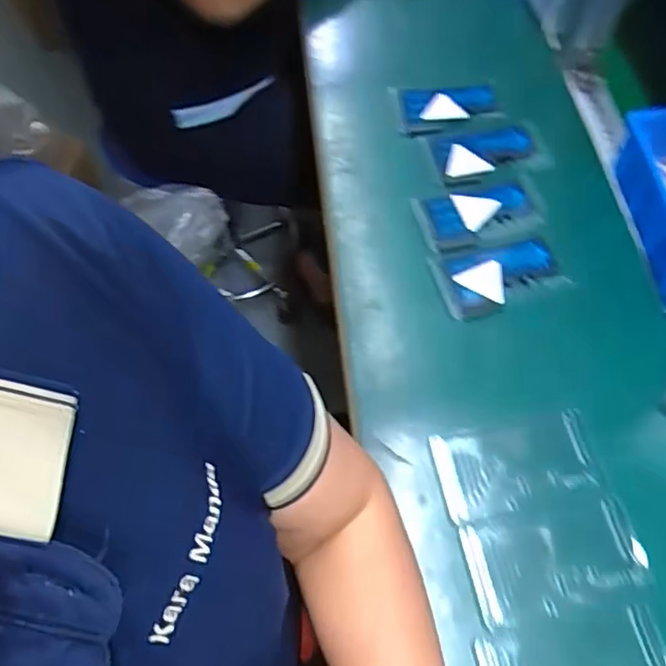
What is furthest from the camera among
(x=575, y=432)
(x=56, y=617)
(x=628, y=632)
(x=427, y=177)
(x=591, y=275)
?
(x=427, y=177)

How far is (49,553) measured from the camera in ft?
0.58

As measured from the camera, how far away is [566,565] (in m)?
0.42

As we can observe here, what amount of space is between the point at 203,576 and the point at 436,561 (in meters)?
0.24

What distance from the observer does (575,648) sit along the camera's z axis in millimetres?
398

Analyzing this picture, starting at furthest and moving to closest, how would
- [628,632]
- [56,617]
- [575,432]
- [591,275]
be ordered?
[591,275], [575,432], [628,632], [56,617]

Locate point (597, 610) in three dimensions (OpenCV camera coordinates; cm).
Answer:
(18.8, 19.7, 40.6)

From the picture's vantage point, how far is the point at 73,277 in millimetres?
205

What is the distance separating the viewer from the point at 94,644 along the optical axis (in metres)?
0.18

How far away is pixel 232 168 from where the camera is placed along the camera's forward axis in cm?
93.8

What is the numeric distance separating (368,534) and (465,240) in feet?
1.01

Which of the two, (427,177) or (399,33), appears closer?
(427,177)

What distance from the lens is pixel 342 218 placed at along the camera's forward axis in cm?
59.1

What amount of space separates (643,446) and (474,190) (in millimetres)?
288

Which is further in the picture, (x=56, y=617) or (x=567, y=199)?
(x=567, y=199)

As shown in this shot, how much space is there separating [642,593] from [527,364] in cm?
19.4

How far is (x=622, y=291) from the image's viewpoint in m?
0.51

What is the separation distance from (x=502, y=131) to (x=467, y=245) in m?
0.15

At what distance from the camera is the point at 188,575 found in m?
0.24

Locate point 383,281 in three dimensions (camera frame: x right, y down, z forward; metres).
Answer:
(0.048, -0.048, 0.554)

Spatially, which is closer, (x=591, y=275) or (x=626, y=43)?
(x=591, y=275)

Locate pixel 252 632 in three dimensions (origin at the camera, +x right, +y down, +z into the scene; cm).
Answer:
(-3.9, 14.7, 29.0)

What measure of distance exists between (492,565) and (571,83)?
0.55 metres
